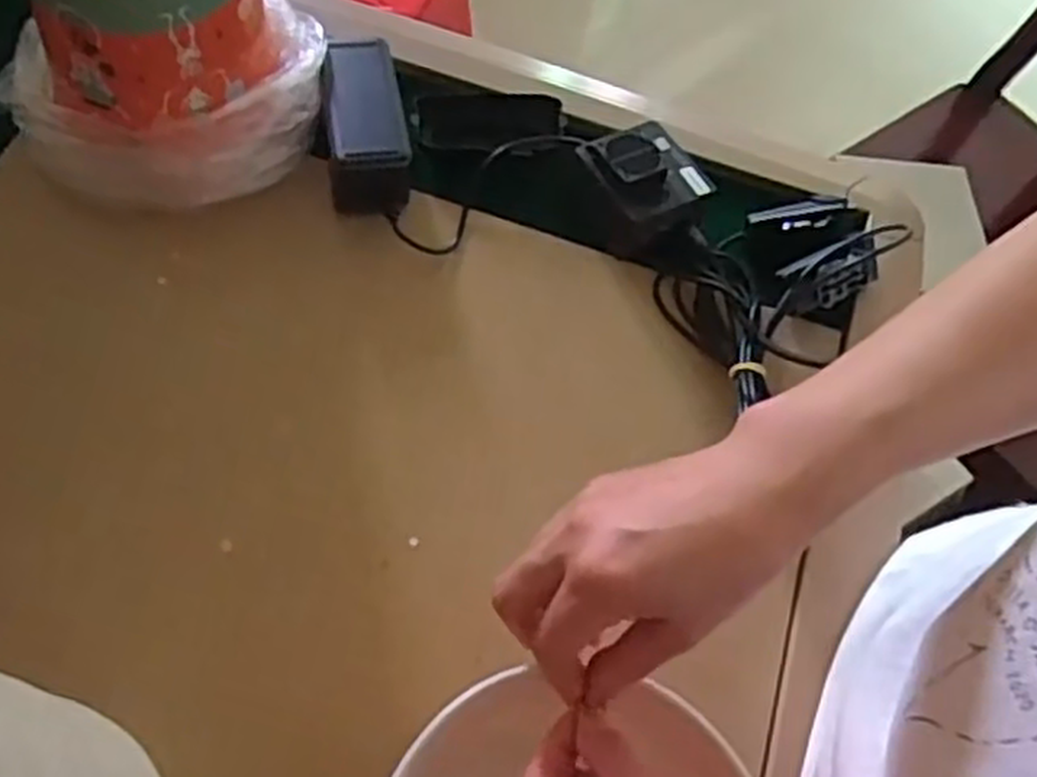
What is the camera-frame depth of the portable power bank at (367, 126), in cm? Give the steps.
Opposite edges: (357, 41), (376, 214)
Real size across the line of sight ≈ 12.6 cm
Size in the image = √((376 - 357)² + (214 - 41)²) = 174 px
Focal length ≈ 920 px
Distance from the camera = focal length × real size / size in the image = 920 × 12.6 / 174 = 66.6 cm
